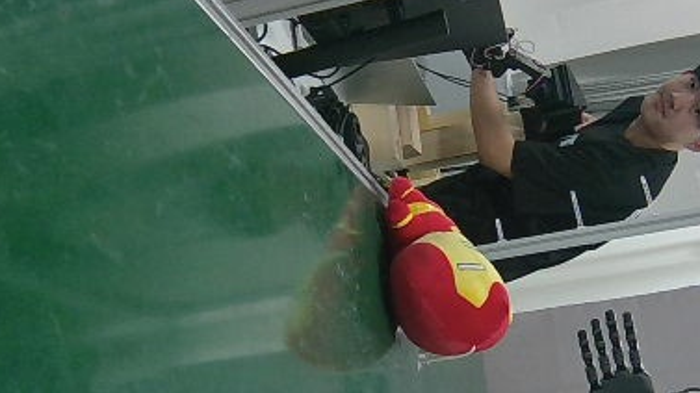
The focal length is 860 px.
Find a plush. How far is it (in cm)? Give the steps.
Position in the image: (450, 297)
Edges: (389, 233), (491, 346)
Size in pixels = sqrt((491 - 389)^2 + (346 - 233)^2) = 152 px
Real size ≈ 15.4 cm
Distance from the camera = focal length * real size / size in pixels = 860 * 15.4 / 152 = 87.1 cm
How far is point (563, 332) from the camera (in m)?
1.788
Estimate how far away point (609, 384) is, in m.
1.400
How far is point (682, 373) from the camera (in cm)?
171.9
